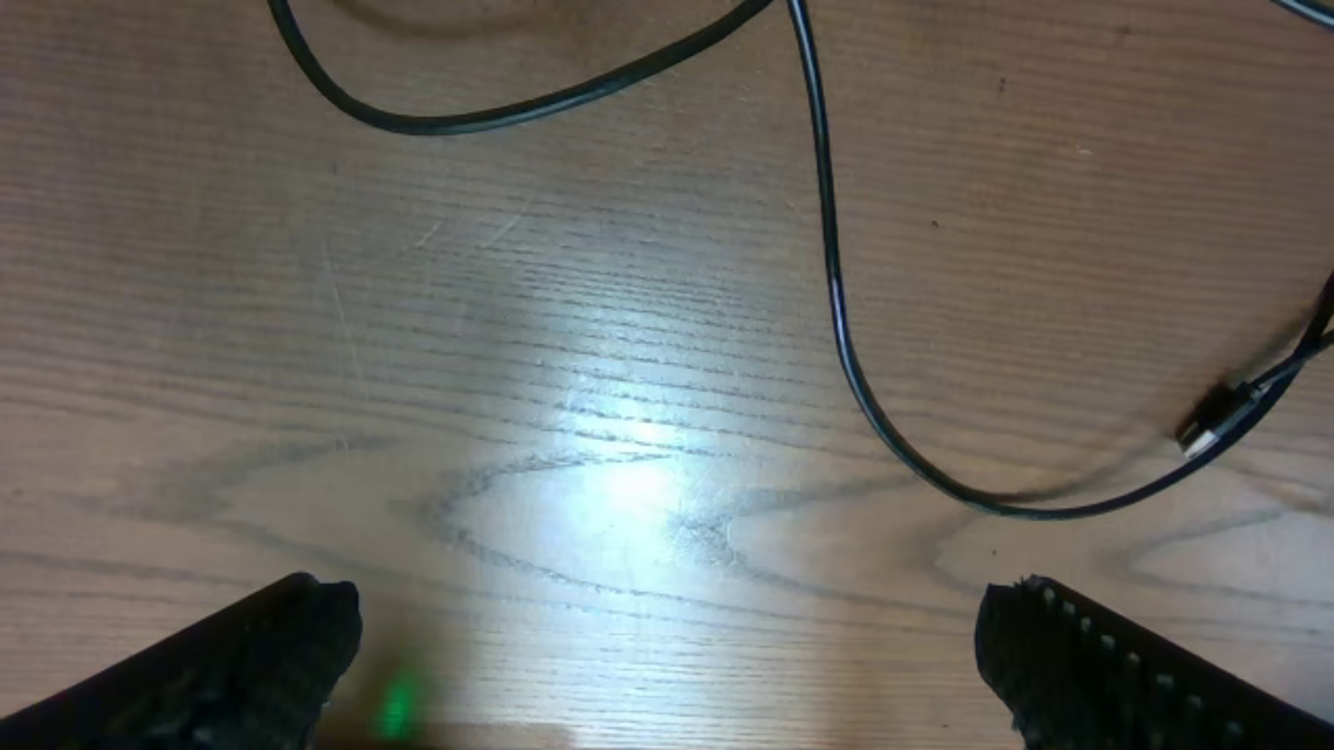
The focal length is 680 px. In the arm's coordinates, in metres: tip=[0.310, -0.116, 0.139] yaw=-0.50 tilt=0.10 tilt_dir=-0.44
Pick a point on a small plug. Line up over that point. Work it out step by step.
Small plug: pixel (1230, 403)
Where the gripper would land: (626, 282)
Gap right in the picture ≈ 0.240 m
Gap up in the picture ≈ -0.052 m
Picture right, in the arm's axes = (cos(yaw), sin(yaw)) = (cos(-0.50), sin(-0.50)) = (0.878, -0.479)
Picture up, in the arm's axes = (-sin(yaw), cos(yaw)) = (0.479, 0.878)
Move = gap right × picture right + gap up × picture up = 0.240 × (0.878, -0.479) + (-0.052) × (0.479, 0.878) = (0.186, -0.161) m
Target = tip + move = (0.310, -0.116) + (0.186, -0.161) = (0.496, -0.277) m
Distance to move = √(0.186² + (-0.161)²) = 0.246 m
Already lined up (within 0.02 m)? 0.246 ≥ 0.02, so no
